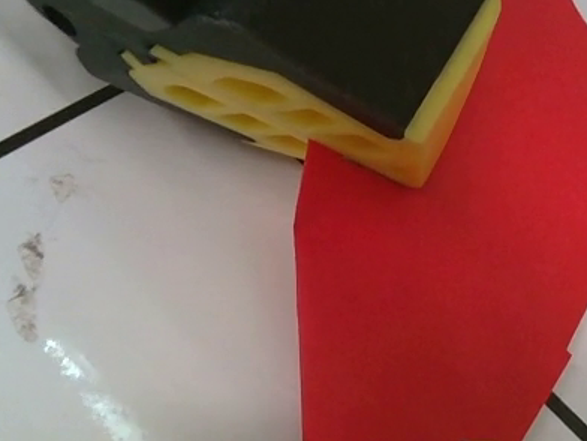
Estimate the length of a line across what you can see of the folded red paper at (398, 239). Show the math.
Actual span ≈ 7.6 cm
Edges: (300, 193), (577, 325)
Span in pixels = sqrt((577 - 300)^2 + (325 - 193)^2) = 307 px
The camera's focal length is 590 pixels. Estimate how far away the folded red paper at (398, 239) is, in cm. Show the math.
Distance from the camera = focal length * actual span / span in pixels = 590 * 7.6 / 307 = 14.6 cm
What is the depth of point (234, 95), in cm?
9.6
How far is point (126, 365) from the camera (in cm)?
12.1
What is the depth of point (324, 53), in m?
0.077
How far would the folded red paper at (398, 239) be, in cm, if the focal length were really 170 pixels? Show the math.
Distance from the camera = focal length * actual span / span in pixels = 170 * 7.6 / 307 = 4.2 cm
